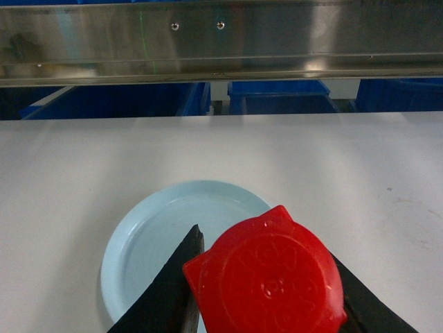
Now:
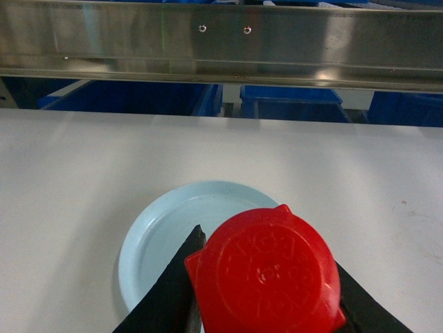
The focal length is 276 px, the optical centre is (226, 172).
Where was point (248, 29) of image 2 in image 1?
[222, 24]
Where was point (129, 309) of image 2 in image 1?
[113, 317]
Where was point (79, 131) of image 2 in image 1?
[61, 139]
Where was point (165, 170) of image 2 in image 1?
[149, 173]
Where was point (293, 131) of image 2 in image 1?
[277, 125]
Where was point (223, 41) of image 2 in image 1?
[198, 38]
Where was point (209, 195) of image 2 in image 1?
[193, 196]
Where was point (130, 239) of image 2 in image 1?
[113, 246]
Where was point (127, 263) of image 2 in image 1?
[110, 270]
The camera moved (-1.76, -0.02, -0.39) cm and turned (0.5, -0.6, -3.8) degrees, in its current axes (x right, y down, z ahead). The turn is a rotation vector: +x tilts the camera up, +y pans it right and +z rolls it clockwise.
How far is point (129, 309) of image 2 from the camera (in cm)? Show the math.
In image 1: (113, 317)
Lens distortion: small
Corrected for the turn = (113, 317) rotated by (-0.5, 0.6, 3.8) degrees = (106, 312)
Disparity in x = 106 - 129 = -23 px
Pixels from centre = 106 - 226 = -120 px
Depth = (focal length * move right - pixels from centre * move ahead) / disparity = (276 * (-1.76) - (-120) * (-0.39)) / (-23) = (-485.76 - 46.8) / (-23) = -532.56 / (-23) = 23.2 cm
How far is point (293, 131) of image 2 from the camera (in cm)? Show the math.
In image 1: (277, 125)
Lens distortion: small
Corrected for the turn = (277, 125) rotated by (-0.5, 0.6, 3.8) degrees = (283, 131)
Disparity in x = 283 - 293 = -10 px
Pixels from centre = 283 - 226 = 57 px
Depth = (focal length * move right - pixels from centre * move ahead) / disparity = (276 * (-1.76) - 57 * (-0.39)) / (-10) = (-485.76 - (-22.23)) / (-10) = -463.53 / (-10) = 46.4 cm
